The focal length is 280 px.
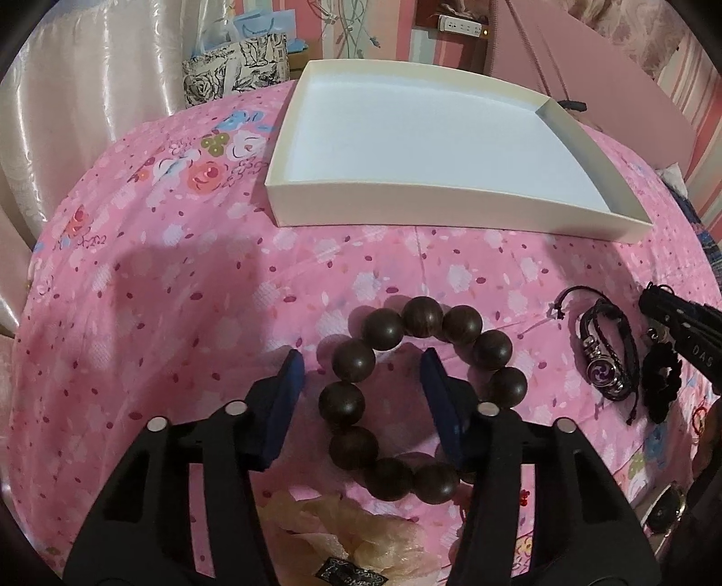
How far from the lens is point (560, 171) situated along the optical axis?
212 millimetres

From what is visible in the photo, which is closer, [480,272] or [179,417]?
[179,417]

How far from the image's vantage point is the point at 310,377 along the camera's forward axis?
119 millimetres

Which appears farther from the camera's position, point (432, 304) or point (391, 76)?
point (391, 76)

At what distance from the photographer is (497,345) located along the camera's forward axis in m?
0.12

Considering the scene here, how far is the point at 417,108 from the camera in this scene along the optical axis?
0.792 feet

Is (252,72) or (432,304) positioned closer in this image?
(432,304)

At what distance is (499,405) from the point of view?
108mm

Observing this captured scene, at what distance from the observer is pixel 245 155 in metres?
0.19

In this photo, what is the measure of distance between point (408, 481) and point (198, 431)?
0.08 m

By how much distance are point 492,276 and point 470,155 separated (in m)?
0.12

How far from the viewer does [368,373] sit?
0.377ft

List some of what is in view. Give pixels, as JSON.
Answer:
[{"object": "dark wooden bead bracelet", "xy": [420, 397]}]

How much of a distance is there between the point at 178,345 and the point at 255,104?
230mm

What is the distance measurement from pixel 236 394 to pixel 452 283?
0.404 feet

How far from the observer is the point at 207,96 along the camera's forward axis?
392mm

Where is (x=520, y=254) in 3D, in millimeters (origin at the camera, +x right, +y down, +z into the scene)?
(103, -21, 158)

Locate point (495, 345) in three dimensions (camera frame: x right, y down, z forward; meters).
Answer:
(0.062, 0.026, 0.115)
